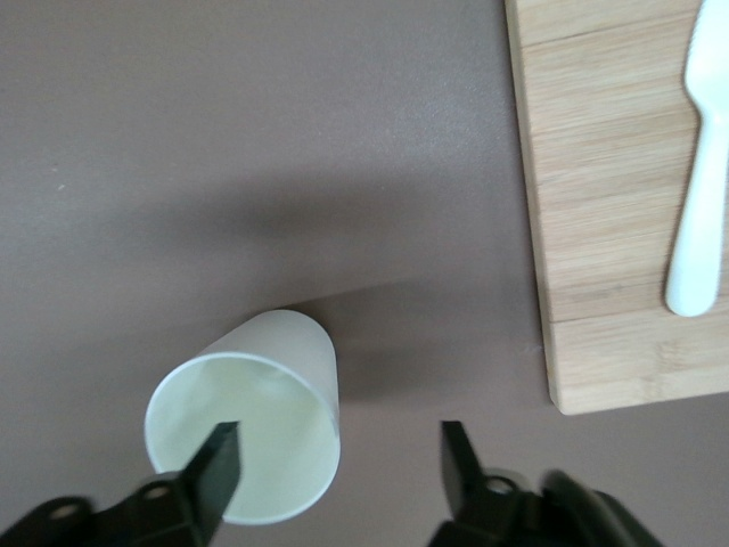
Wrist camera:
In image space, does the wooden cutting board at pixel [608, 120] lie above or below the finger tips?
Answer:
above
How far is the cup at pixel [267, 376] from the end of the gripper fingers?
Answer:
3.9 in
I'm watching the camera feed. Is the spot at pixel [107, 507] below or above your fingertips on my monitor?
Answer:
below
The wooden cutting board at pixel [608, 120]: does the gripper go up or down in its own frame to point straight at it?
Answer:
up
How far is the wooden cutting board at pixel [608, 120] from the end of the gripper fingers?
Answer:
7.2 in
